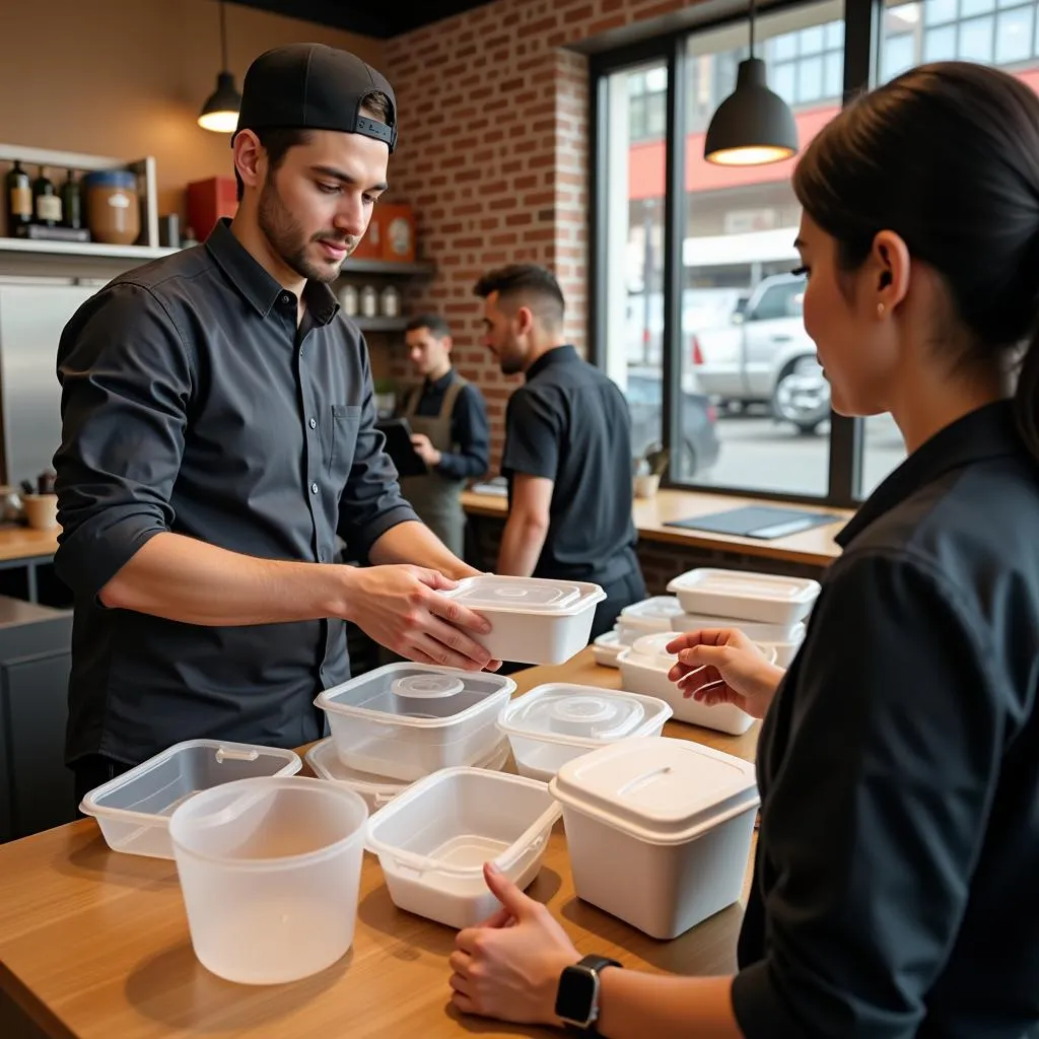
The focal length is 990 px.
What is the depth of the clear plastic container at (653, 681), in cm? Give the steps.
Endpoints: (644, 635), (738, 735)
Physical span ≈ 23.8 cm
Span in the image = √((738 − 644)² + (735 − 635)²) = 137 px
Depth = focal length × physical span / span in the image = 990 × 23.8 / 137 = 172.0 cm
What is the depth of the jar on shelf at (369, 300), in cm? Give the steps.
Endpoints: (369, 285), (369, 318)
Physical span ≈ 17.6 cm
Span in the image = 318 − 285 = 33 px
Depth = focal length × physical span / span in the image = 990 × 17.6 / 33 = 528.0 cm
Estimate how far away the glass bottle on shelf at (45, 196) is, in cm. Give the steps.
Endpoints: (44, 167), (46, 226)
Physical span ≈ 23.8 cm
Span in the image = √((46 − 44)² + (226 − 167)²) = 59 px
Depth = focal length × physical span / span in the image = 990 × 23.8 / 59 = 399.4 cm
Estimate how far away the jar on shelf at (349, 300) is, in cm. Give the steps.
Endpoints: (351, 284), (350, 317)
Physical span ≈ 17.4 cm
Span in the image = √((351 − 350)² + (317 − 284)²) = 33 px
Depth = focal length × physical span / span in the image = 990 × 17.4 / 33 = 522.0 cm
